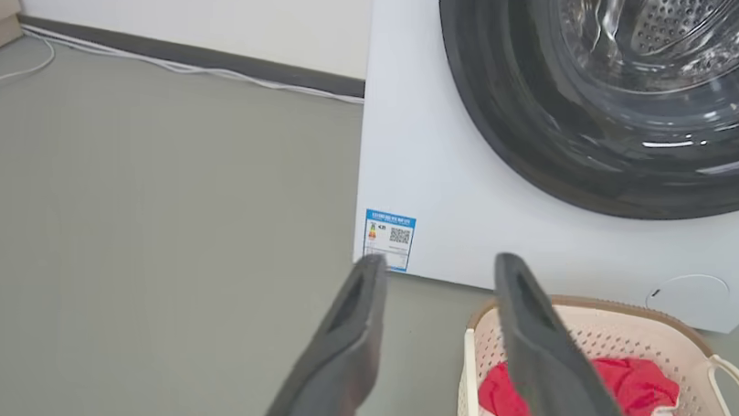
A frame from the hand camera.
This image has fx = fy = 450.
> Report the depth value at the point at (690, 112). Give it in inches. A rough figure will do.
17 inches
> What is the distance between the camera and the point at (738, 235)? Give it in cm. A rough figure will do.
50 centimeters
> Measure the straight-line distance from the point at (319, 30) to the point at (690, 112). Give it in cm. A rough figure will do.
87 centimeters
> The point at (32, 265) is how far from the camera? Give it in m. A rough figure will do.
0.70 meters
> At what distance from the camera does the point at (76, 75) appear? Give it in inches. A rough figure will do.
43 inches
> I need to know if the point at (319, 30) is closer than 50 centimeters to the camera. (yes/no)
No
